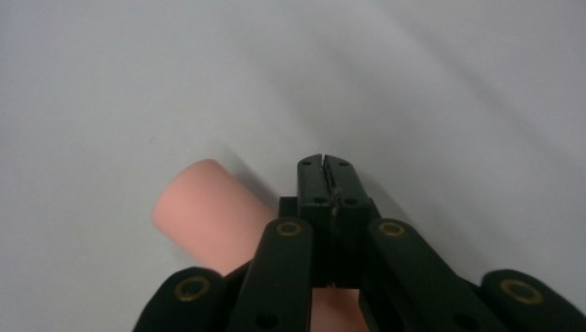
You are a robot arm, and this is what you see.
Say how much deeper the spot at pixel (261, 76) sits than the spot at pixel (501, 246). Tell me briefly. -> Roughly 0.023 m.
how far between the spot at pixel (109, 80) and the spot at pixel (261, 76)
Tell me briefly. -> ~0.070 m
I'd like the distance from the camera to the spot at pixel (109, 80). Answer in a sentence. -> The depth is 0.135 m.
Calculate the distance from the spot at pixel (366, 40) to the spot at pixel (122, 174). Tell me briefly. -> Roughly 0.119 m in a straight line.
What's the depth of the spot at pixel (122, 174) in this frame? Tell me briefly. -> 0.125 m, roughly.
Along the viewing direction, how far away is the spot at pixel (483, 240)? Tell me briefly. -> About 0.108 m.
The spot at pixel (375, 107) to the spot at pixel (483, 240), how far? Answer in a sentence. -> My estimate is 0.064 m.
